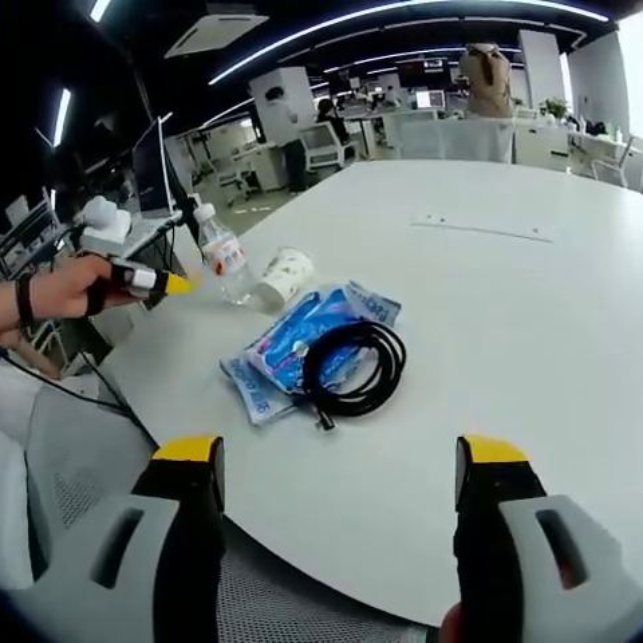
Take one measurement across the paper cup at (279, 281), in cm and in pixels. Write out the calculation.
Actual size ≈ 9.7 cm
Edges: (262, 302), (303, 254)
Size in the image = √((303 - 262)² + (302 - 254)²) = 63 px
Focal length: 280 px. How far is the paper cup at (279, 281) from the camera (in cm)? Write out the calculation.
Distance = focal length × actual size / size in the image = 280 × 9.7 / 63 = 43.1 cm
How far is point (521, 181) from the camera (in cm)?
63.8
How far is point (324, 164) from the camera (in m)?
2.83
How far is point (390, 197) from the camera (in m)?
0.69
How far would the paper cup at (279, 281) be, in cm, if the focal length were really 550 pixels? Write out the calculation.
Distance = focal length × actual size / size in the image = 550 × 9.7 / 63 = 84.7 cm
